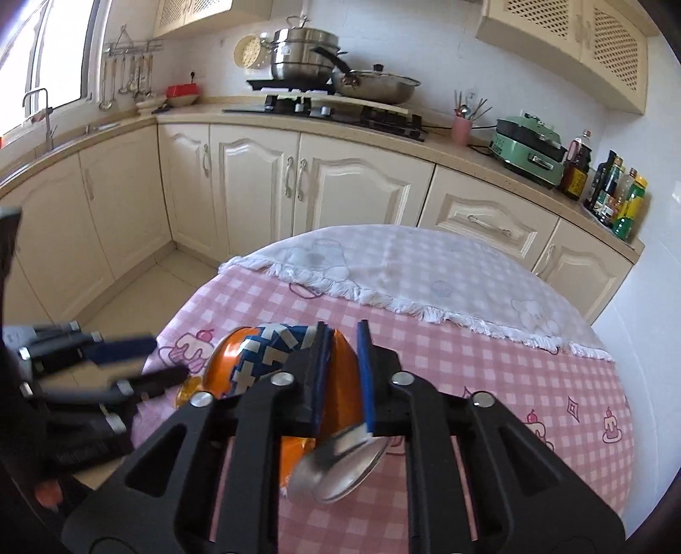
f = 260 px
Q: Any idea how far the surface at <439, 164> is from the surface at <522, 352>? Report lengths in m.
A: 0.543
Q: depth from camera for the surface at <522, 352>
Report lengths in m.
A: 0.227
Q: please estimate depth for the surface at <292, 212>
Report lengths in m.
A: 0.888
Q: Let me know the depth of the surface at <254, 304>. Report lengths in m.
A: 0.235
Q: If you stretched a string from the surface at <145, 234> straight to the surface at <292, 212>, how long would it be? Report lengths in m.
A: 0.875
